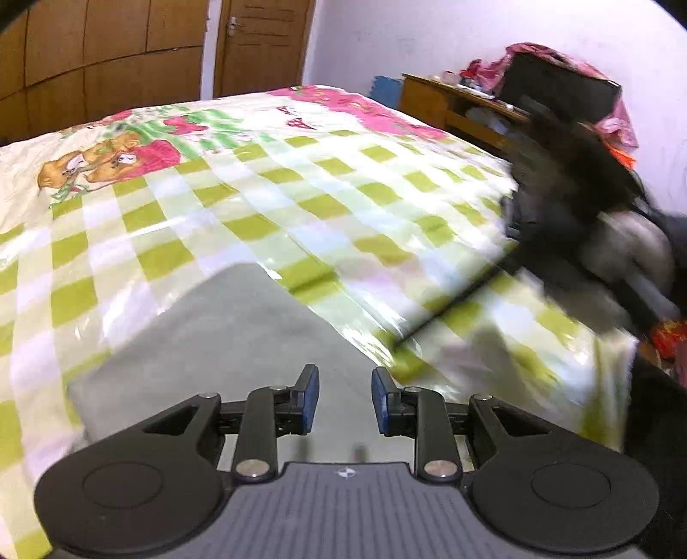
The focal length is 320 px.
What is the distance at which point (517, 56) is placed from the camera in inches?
47.18

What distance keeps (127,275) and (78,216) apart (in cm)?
19.2

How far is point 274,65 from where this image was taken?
2.367m

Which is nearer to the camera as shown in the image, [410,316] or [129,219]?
[410,316]

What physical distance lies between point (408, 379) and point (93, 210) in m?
0.465

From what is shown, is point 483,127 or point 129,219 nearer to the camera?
point 129,219

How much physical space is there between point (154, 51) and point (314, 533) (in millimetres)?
2369

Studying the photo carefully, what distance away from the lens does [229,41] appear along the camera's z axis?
1.929 m

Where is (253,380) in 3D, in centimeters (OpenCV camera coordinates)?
(-6.0, 5.6, 20.1)

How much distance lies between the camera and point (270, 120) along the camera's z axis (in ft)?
2.306

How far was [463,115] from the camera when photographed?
4.483 ft

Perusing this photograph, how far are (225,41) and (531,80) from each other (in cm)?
234.8

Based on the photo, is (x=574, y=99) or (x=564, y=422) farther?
(x=574, y=99)

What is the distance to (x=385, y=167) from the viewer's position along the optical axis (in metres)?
0.555

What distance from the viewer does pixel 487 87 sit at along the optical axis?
55.95 inches

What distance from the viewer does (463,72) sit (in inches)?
58.40

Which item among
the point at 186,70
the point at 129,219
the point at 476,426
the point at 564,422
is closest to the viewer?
the point at 476,426

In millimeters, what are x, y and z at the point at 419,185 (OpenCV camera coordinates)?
(131, -192, 526)

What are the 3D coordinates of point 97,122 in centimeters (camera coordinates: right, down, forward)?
(-83.2, -58.3, 71.1)

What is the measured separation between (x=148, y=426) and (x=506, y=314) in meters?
0.356

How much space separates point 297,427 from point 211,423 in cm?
2.8

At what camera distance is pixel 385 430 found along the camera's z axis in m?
0.097

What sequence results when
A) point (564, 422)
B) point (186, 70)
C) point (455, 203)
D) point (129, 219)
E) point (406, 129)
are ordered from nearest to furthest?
point (564, 422)
point (129, 219)
point (455, 203)
point (406, 129)
point (186, 70)
